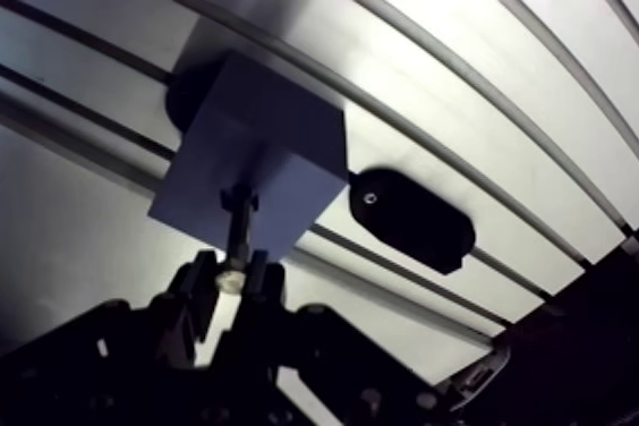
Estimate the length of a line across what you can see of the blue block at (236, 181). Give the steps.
True span ≈ 9.6 cm
Edge pixels: (209, 242), (284, 78)
Span in pixels = √((284 - 209)² + (242 - 78)²) = 180 px
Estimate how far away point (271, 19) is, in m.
0.212
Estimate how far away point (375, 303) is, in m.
0.349
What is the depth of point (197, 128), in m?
0.180
